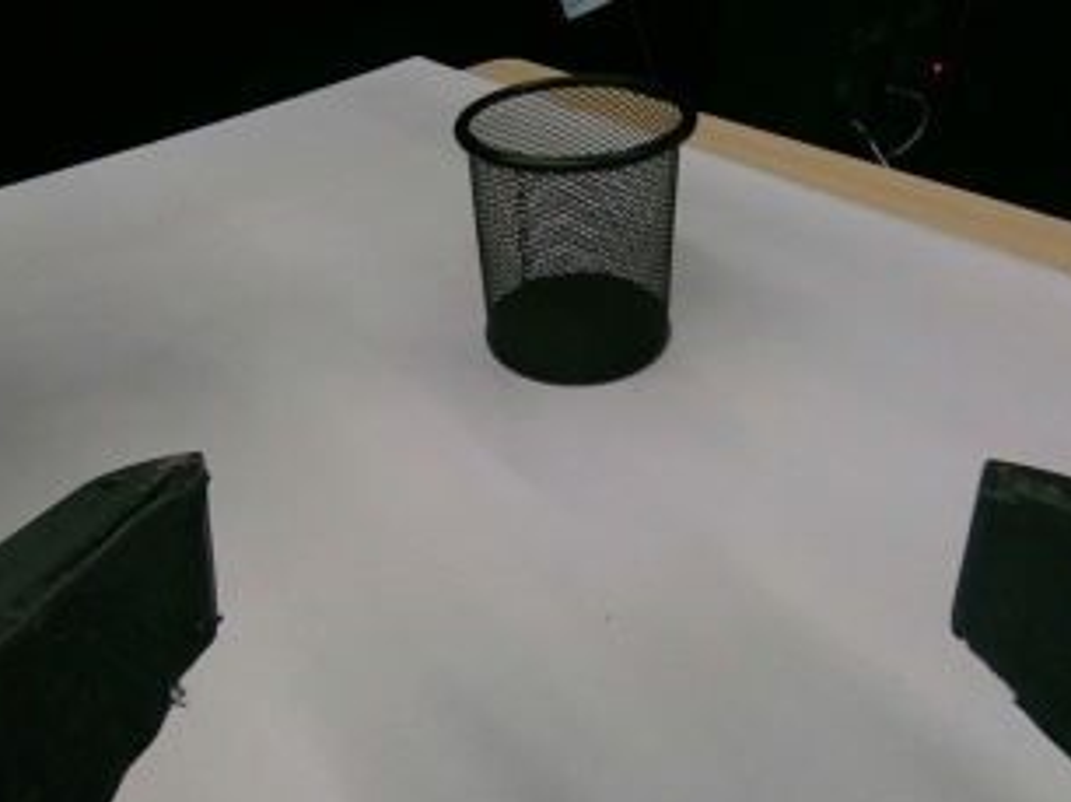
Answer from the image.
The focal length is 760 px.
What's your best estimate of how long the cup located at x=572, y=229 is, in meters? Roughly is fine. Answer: 0.13 m
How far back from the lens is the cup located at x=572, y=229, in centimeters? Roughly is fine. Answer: 28 cm
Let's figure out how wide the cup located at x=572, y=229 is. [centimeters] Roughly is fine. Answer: 8 cm
